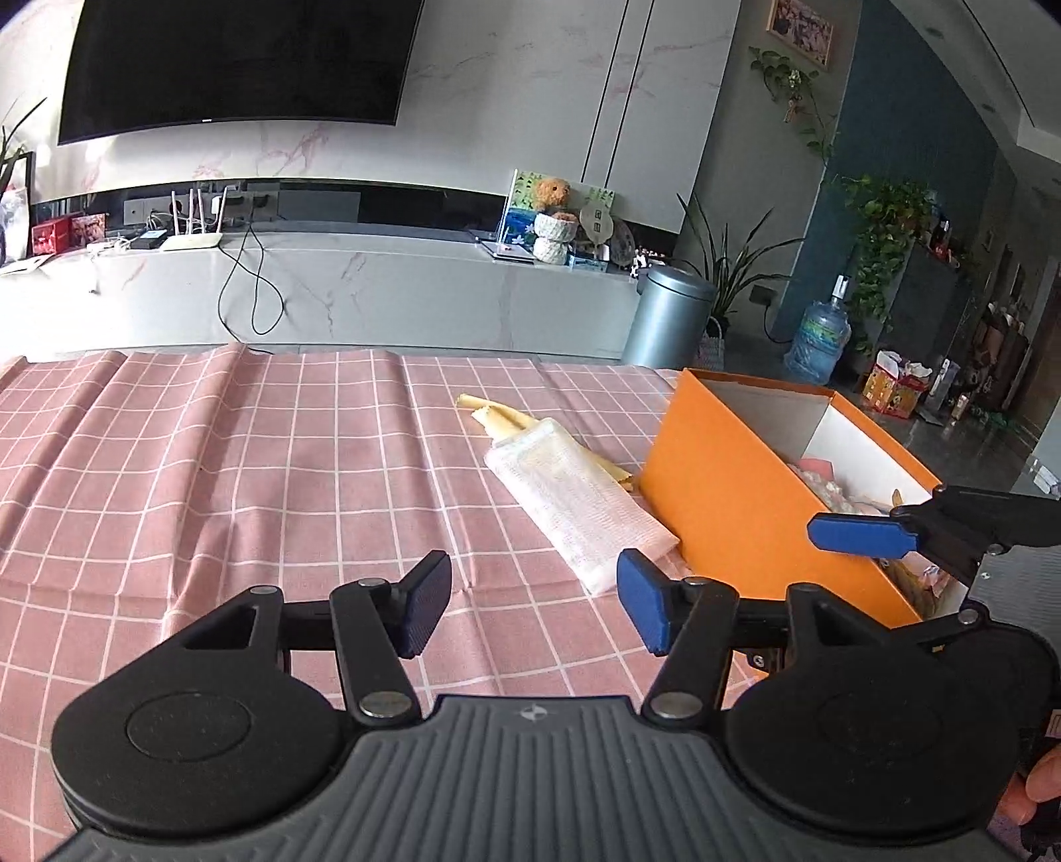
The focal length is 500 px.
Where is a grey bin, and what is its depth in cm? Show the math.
Pixel: (667, 319)
Edges: (635, 312), (704, 327)
Span in pixels = √((704 - 635)² + (327 - 312)²) = 71 px
Real span ≈ 24.2 cm
Distance from the camera = focal length · real span / span in pixels = 500 · 24.2 / 71 = 170.4 cm
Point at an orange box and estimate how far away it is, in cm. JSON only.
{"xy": [723, 504], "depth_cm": 33.1}
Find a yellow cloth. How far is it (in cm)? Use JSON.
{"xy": [498, 418], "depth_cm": 45.3}
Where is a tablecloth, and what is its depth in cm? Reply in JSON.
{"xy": [233, 478], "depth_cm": 32.4}
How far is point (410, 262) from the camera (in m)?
1.405
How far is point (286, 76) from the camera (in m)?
1.040
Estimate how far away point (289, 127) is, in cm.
122.4
